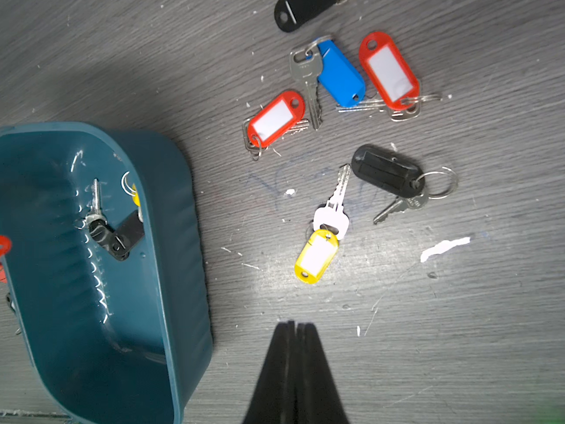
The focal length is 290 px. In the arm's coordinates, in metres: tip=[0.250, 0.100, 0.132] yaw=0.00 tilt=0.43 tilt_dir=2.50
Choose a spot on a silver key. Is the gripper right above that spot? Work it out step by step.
Silver key: at (405, 203)
Spot straight below the gripper: (365, 209)
Error right in the picture ≈ 0.026 m
Error up in the picture ≈ 0.007 m
Picture right, in the arm's axes = (cos(yaw), sin(yaw)) = (cos(0.00), sin(0.00)) = (1.000, 0.000)
Picture up, in the arm's axes = (-sin(yaw), cos(yaw)) = (0.000, 1.000)
Move = error right · picture right + error up · picture up = 0.026 · (1.000, 0.000) + 0.007 · (0.000, 1.000) = (0.026, 0.007) m
Goal = tip + move = (0.250, 0.100) + (0.026, 0.007) = (0.276, 0.107) m
Length of the move = √(0.026² + 0.007²) = 0.027 m
Lined up (within 0.02 m)? 0.027 ≥ 0.02, so no
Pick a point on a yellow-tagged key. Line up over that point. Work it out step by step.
Yellow-tagged key: at (315, 258)
Spot straight below the gripper: (365, 209)
Error right in the picture ≈ -0.036 m
Error up in the picture ≈ -0.040 m
Picture right, in the arm's axes = (cos(yaw), sin(yaw)) = (cos(0.00), sin(0.00)) = (1.000, 0.000)
Picture up, in the arm's axes = (-sin(yaw), cos(yaw)) = (0.000, 1.000)
Move = error right · picture right + error up · picture up = -0.036 · (1.000, 0.000) + (-0.040) · (0.000, 1.000) = (-0.036, -0.040) m
Goal = tip + move = (0.250, 0.100) + (-0.036, -0.040) = (0.214, 0.060) m
Length of the move = √((-0.036)² + (-0.040)²) = 0.054 m
Lined up before moving (within 0.02 m)? 0.054 ≥ 0.02, so no
